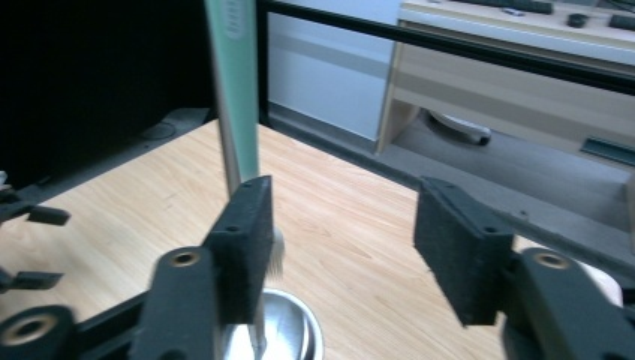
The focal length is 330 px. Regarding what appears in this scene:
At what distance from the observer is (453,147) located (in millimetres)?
1861

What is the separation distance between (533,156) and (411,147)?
0.702m

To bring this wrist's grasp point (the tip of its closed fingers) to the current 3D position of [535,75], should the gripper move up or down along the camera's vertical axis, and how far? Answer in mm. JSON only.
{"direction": "up", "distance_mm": 396}

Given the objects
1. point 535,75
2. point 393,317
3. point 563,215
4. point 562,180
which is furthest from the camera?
point 562,180

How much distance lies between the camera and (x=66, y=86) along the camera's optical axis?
1.199 m

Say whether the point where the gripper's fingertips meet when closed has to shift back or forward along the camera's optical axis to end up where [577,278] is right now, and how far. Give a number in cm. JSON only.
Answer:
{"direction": "back", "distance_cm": 5.3}

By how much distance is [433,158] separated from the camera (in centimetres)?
177.0

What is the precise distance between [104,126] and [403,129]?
1.569m

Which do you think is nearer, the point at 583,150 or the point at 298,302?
the point at 298,302

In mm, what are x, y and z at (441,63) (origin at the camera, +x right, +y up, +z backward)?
(535, 499, -1398)

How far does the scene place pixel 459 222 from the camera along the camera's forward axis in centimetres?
7.5

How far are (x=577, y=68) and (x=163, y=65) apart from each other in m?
1.578

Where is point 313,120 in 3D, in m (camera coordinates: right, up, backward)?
(-0.018, 0.347, -1.925)

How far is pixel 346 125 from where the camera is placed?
181.7 centimetres

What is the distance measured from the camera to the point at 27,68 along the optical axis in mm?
1081

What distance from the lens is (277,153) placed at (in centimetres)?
67.7

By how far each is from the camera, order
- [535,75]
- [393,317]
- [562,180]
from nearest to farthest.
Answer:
[393,317] < [535,75] < [562,180]

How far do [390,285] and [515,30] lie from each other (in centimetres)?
117.5

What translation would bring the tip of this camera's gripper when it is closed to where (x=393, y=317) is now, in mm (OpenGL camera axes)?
(86, -165, -293)

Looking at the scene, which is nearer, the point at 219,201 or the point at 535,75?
the point at 219,201

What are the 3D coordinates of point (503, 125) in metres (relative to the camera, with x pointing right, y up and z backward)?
(0.787, 0.228, -1.363)

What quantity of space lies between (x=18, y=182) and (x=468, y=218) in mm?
1582

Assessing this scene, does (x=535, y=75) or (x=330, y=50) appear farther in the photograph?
(x=330, y=50)

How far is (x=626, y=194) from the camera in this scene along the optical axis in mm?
1607

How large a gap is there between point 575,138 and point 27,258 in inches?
63.55

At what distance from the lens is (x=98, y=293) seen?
1.352 feet

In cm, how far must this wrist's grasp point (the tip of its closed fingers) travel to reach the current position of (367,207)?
45.8
